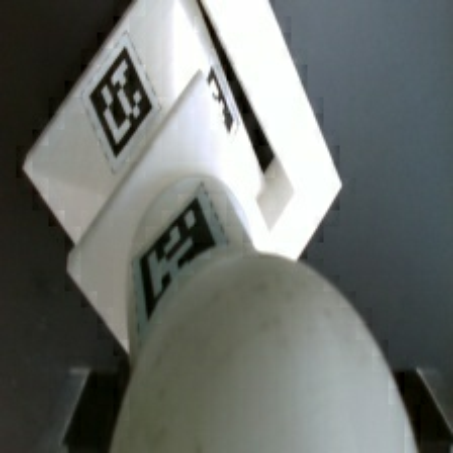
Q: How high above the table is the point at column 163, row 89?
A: roughly 2.4 cm
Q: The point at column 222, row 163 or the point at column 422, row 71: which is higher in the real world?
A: the point at column 222, row 163
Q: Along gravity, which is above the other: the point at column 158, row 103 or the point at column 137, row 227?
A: the point at column 137, row 227
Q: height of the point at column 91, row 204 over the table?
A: roughly 2.2 cm
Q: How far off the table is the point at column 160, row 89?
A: roughly 2.4 cm
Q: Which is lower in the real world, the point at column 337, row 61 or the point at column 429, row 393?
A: the point at column 337, row 61
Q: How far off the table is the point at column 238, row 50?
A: roughly 3.1 cm
